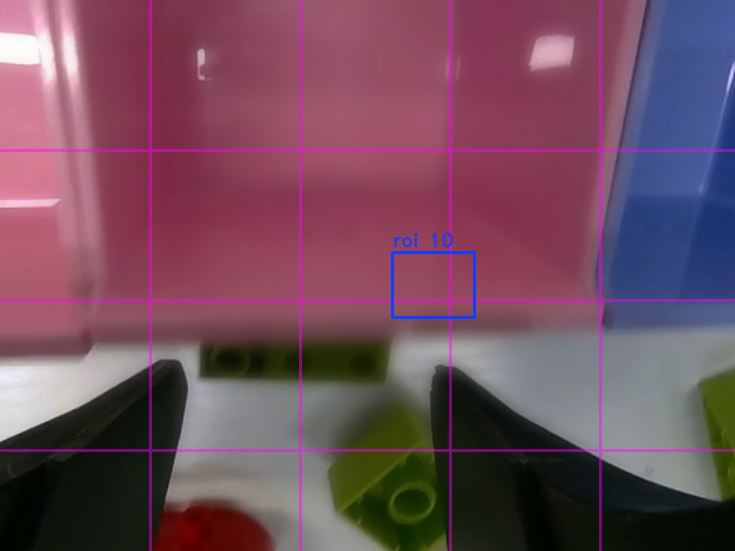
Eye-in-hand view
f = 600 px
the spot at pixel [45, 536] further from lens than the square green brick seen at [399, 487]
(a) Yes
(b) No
b
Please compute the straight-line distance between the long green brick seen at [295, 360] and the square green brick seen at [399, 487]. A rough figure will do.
0.05 metres
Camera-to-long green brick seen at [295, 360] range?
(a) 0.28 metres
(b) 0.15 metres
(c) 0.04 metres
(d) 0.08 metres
b
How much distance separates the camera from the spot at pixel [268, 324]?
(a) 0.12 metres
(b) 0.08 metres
b
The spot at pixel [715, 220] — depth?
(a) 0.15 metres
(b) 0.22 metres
a
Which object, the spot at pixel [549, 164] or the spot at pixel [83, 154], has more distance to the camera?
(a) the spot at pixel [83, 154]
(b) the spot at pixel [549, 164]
b
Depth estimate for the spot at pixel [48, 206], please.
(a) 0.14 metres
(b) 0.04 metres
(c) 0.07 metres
a
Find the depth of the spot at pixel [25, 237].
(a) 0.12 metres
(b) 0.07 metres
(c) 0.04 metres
a
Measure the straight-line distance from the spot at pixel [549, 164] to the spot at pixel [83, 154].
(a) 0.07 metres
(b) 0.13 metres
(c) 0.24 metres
a
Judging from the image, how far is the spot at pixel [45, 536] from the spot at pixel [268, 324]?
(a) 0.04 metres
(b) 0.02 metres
a
